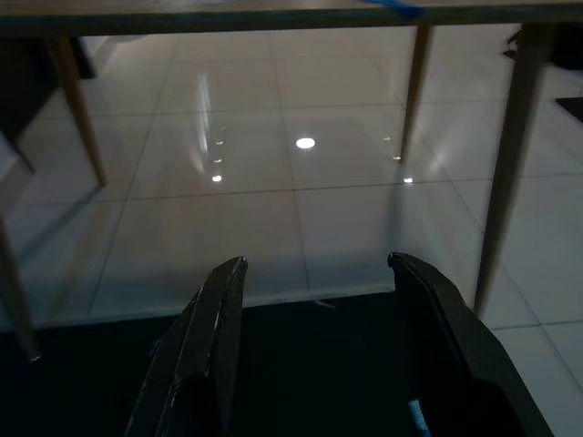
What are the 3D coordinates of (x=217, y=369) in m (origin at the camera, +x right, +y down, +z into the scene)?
(-0.015, 0.031, 0.073)

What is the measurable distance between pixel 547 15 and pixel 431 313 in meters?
0.479

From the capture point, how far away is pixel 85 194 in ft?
3.794

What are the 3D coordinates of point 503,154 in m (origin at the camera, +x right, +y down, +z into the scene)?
(0.379, -0.108, 0.658)

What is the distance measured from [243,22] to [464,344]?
37.3cm

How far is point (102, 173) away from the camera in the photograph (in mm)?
1151

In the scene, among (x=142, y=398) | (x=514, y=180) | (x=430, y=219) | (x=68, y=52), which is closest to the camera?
(x=142, y=398)

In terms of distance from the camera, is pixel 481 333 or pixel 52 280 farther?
pixel 52 280

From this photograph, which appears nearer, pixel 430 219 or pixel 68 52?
pixel 68 52

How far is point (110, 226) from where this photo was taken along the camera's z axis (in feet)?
3.499

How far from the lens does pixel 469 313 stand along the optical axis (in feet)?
0.262

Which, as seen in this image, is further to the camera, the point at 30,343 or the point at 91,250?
the point at 91,250

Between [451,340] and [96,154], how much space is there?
3.936ft

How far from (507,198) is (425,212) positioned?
43.1 cm

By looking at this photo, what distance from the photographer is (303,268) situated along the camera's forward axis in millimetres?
978

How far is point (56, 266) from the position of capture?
96.6cm

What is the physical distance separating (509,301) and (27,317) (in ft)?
3.649

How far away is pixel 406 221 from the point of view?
109.6 centimetres

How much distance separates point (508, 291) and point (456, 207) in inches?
11.78

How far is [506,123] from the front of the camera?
63.1 centimetres

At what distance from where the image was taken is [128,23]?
359 mm

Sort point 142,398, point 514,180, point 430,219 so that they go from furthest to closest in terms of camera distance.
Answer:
point 430,219 → point 514,180 → point 142,398

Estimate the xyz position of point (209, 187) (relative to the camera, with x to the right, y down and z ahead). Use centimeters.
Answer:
(-27.4, -8.8, 119.1)
